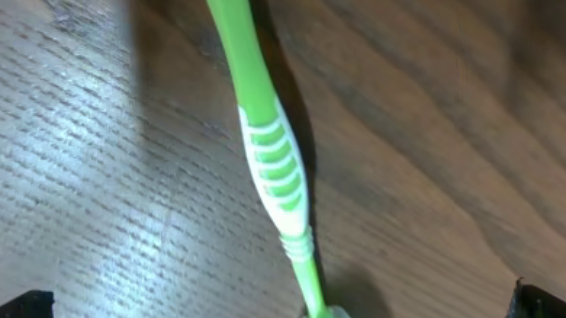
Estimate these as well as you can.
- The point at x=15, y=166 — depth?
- 12.6cm.
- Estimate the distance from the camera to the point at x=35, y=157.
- 12.5cm.
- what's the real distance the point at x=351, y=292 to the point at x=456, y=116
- 6.5cm.
